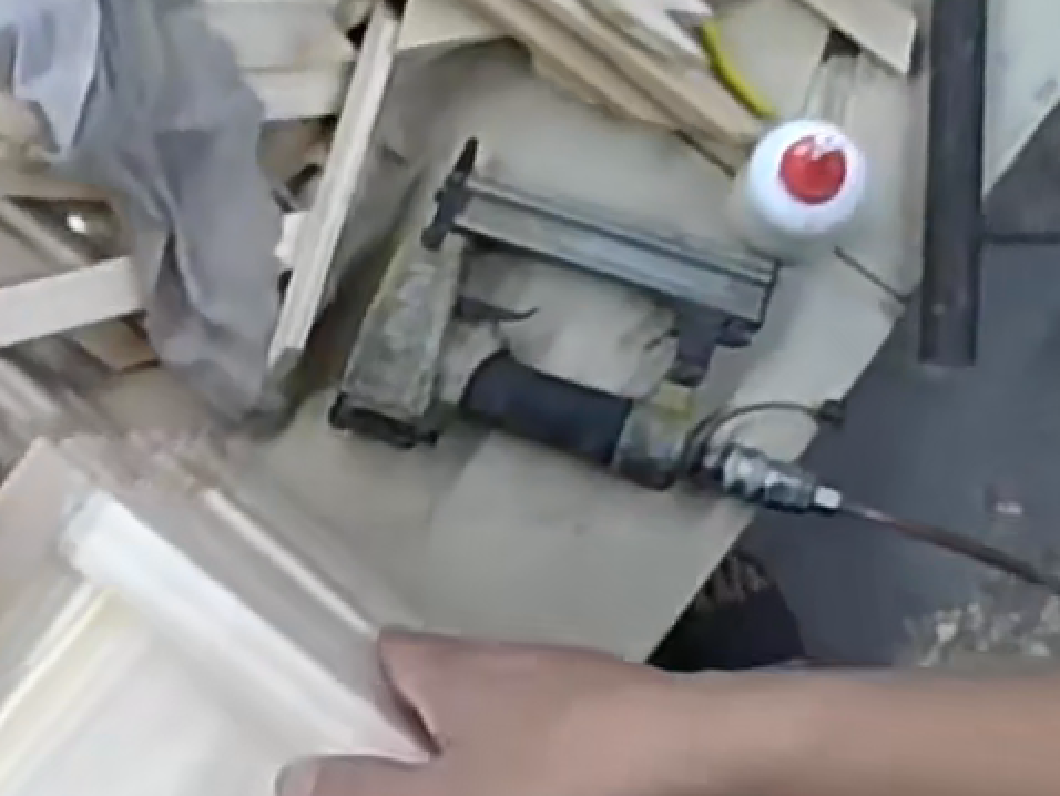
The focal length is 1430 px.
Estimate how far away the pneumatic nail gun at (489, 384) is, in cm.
70.8
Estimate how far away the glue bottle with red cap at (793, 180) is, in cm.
67.6
